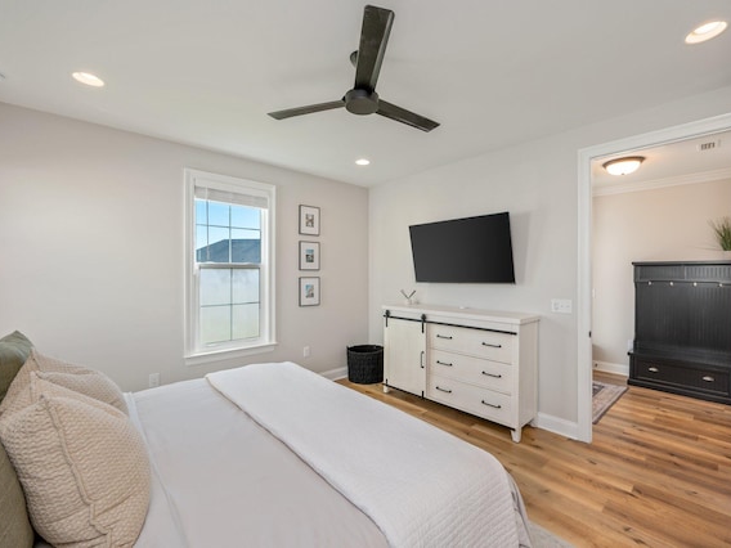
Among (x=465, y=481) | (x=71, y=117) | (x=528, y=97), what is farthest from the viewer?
(x=71, y=117)

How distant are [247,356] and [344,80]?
110 inches

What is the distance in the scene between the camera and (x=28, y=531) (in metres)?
0.83

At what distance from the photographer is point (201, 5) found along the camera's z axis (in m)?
1.54

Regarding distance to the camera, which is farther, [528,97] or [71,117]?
[71,117]

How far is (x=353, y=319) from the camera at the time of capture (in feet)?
14.8

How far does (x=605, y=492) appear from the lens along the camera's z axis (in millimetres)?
2006

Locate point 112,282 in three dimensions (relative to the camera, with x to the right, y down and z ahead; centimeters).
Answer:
(-208, 7, 283)

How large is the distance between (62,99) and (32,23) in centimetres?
87

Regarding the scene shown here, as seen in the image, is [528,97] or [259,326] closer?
[528,97]

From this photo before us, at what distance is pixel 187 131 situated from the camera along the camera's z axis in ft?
9.45

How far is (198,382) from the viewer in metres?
2.21

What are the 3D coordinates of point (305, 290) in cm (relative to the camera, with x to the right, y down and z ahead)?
(-71, 19, 402)

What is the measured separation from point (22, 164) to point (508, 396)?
406 cm

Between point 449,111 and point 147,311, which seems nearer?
point 449,111

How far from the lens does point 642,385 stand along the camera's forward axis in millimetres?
3734

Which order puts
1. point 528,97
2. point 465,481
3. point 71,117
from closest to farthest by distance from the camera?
point 465,481 < point 528,97 < point 71,117

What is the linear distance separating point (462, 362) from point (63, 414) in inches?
107

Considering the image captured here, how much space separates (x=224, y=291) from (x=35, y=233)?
1453 millimetres

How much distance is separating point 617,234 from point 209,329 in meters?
5.08

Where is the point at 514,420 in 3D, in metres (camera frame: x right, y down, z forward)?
(1.19, 1.17, 2.65)

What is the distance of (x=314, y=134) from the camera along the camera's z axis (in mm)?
2877

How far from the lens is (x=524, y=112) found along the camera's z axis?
2469 millimetres
